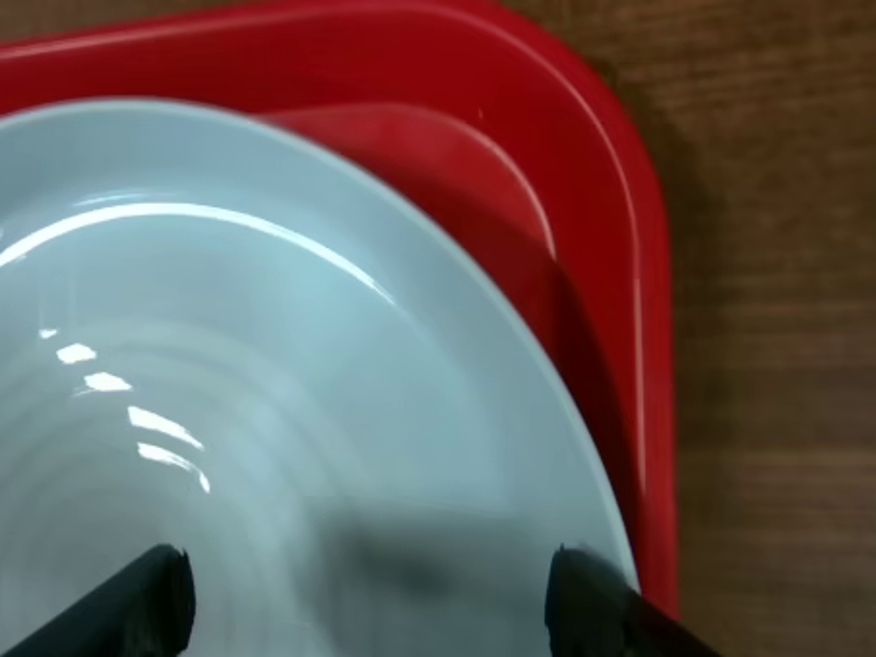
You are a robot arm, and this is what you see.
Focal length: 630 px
Input: By how much, and which way, is the plate @ (179, 407) off to the side of the gripper? No need to be exact.
Output: Left by 36 mm.
Input: Guess how far the plate @ (179, 407) is from the lens. No need to be exact.
Output: About 122 mm.
